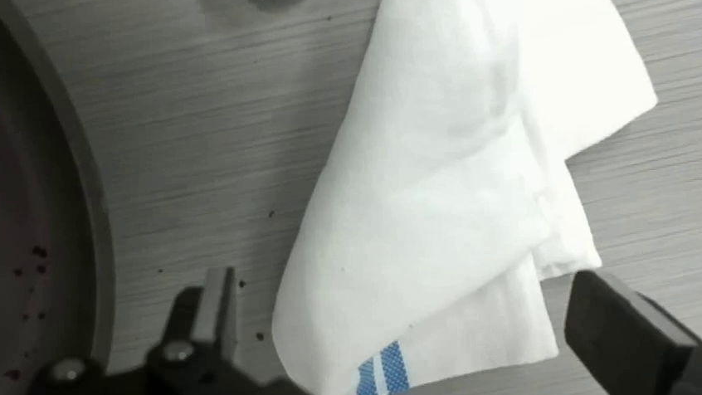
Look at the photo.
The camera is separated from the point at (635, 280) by 30 cm.
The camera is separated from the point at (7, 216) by 25 cm.
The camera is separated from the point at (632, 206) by 29 cm.
